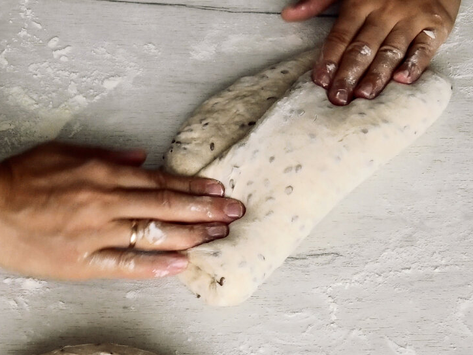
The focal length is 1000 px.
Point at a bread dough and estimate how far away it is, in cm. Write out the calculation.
Pixel: (299, 174)
Endpoints: (181, 278), (428, 70)
Apparent size = √((428 − 181)² + (278 − 70)²) = 323 px
Physical size ≈ 18.5 cm
Depth = focal length × physical size ÷ apparent size = 1000 × 18.5 ÷ 323 = 57.3 cm
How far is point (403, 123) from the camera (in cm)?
59.1
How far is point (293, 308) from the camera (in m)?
0.585
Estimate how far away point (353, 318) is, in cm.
58.5
